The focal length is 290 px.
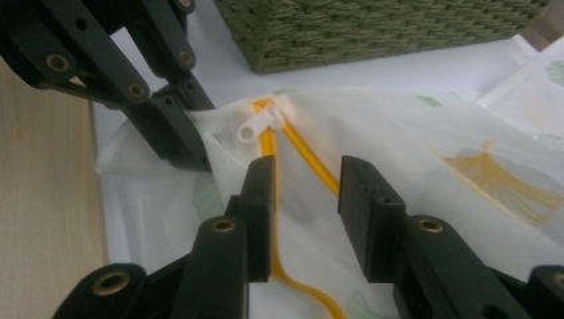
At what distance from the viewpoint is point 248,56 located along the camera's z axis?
21.7cm

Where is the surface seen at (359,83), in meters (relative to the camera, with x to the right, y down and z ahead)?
(0.067, -0.065, 0.247)

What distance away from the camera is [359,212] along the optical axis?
79mm

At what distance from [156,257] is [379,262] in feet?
0.375

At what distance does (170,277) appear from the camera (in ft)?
0.202

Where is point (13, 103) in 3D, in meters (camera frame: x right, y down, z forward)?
(-0.165, -0.035, 0.178)

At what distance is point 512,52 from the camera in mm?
346

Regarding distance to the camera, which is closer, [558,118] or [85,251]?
[85,251]

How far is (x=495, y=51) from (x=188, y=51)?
0.377m

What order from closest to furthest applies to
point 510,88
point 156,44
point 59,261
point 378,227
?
point 378,227 < point 156,44 < point 59,261 < point 510,88

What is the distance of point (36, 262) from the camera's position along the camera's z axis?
0.140m

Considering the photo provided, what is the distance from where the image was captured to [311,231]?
0.534 ft

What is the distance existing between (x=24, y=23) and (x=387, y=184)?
0.107m

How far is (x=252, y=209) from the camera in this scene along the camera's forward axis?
72 mm

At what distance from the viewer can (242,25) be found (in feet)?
0.697

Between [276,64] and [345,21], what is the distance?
59 millimetres

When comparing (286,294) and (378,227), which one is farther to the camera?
(286,294)

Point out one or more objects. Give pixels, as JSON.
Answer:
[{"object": "zipper", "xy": [311, 160]}]
